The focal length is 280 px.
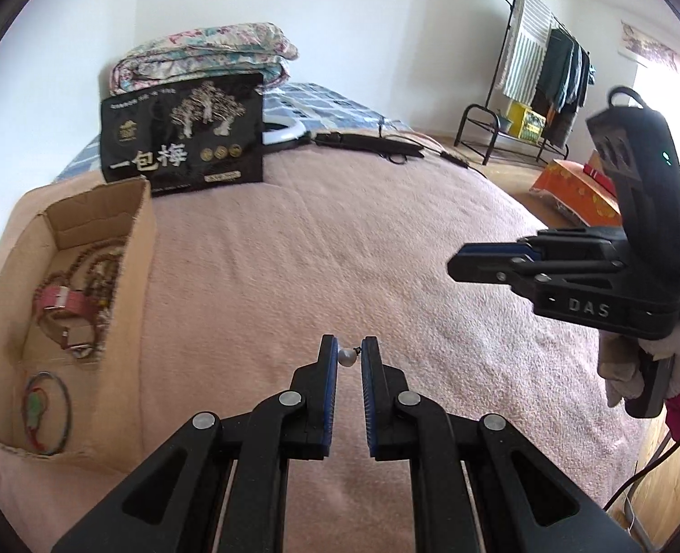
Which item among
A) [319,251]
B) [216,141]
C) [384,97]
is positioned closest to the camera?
[319,251]

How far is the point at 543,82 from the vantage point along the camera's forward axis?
1.33 meters

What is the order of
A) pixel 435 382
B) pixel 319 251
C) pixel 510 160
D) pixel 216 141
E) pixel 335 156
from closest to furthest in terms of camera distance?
pixel 435 382, pixel 319 251, pixel 216 141, pixel 335 156, pixel 510 160

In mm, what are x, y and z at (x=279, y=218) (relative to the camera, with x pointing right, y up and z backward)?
(-67, 64, -300)

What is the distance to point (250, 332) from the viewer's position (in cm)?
19.6

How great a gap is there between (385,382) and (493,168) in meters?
2.02

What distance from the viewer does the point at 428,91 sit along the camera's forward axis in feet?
5.36

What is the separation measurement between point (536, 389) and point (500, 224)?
0.879 feet

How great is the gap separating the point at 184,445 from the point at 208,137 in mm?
352

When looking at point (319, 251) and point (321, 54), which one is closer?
point (319, 251)

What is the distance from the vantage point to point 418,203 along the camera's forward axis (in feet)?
1.20

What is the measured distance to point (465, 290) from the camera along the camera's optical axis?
259mm

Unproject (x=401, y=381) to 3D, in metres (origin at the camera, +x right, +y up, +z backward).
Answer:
(0.021, -0.036, -0.090)

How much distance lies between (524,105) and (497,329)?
2285 mm

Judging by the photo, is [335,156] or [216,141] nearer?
[216,141]

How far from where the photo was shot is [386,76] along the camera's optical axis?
1.47 meters

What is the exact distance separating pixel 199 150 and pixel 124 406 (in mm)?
308

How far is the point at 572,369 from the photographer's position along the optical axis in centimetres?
20.0

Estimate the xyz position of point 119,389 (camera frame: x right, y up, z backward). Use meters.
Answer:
(-0.123, -0.063, -0.111)

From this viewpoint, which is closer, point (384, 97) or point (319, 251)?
point (319, 251)

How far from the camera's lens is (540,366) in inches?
7.99

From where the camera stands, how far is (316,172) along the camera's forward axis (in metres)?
0.40

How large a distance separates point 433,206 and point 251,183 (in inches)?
9.97
